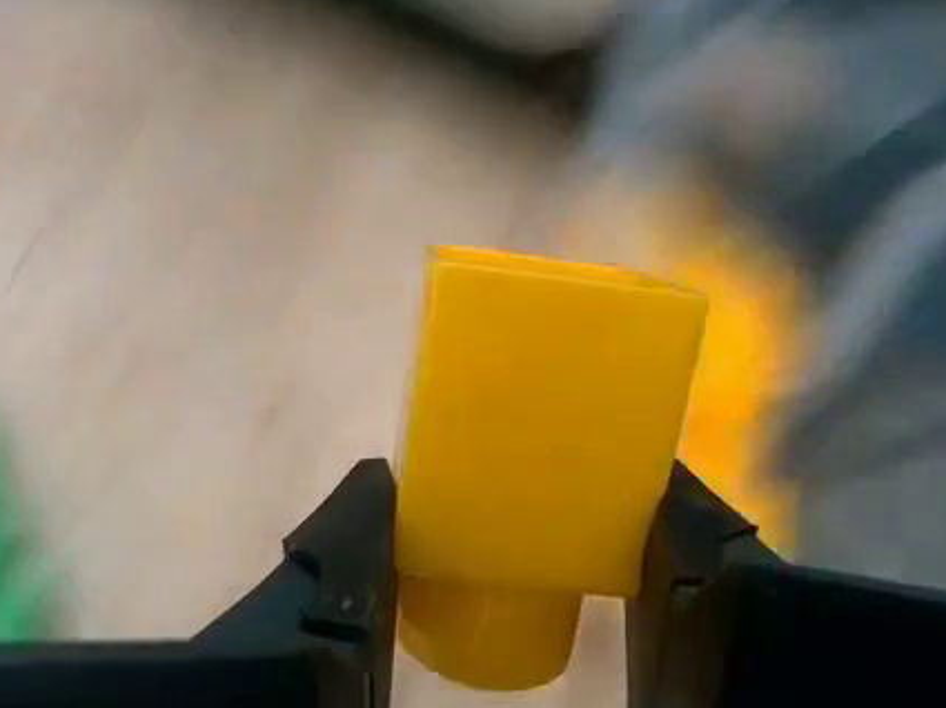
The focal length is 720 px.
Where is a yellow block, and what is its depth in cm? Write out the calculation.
Position in the image: (557, 352)
Opposite edges: (402, 455), (660, 494)
Apparent span = √((660 - 402)² + (494 - 455)²) = 261 px
True span ≈ 3.1 cm
Distance = focal length × true span / apparent span = 720 × 3.1 / 261 = 8.6 cm
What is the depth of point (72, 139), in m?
0.346
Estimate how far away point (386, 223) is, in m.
0.375
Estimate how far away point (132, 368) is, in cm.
31.6
